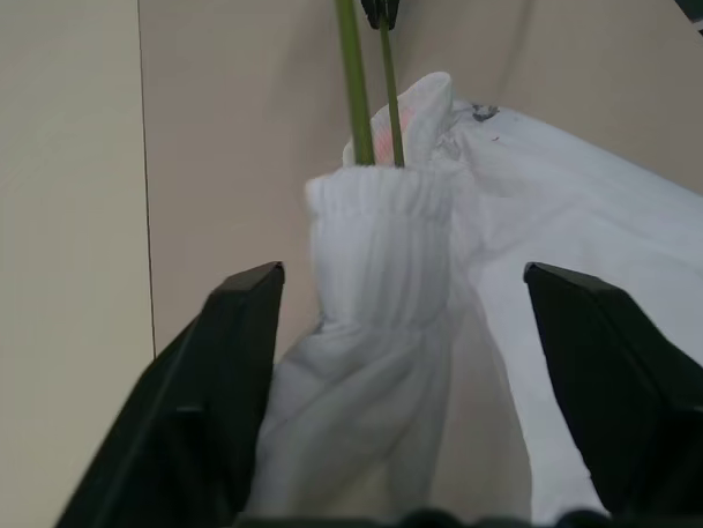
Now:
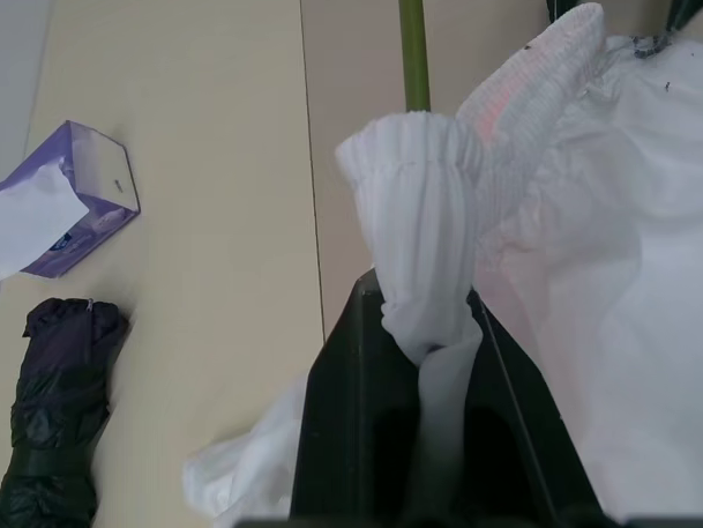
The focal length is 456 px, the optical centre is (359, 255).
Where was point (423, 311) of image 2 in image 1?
moved
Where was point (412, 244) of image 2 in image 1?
moved
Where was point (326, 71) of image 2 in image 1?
[158, 142]
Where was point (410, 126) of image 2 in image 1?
moved
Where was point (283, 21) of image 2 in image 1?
[113, 87]
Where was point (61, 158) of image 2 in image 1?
out of view
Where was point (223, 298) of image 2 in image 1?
[33, 405]
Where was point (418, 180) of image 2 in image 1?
moved
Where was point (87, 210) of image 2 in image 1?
out of view
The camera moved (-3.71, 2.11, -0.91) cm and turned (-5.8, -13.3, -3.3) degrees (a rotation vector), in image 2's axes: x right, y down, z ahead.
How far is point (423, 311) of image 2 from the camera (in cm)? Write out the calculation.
Same point in image 1: it moved, so can't triangulate
Depth by eye ≈ 6.2 cm
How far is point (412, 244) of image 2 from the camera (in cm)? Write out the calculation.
Same point in image 1: it moved, so can't triangulate
Depth by eye ≈ 6.2 cm
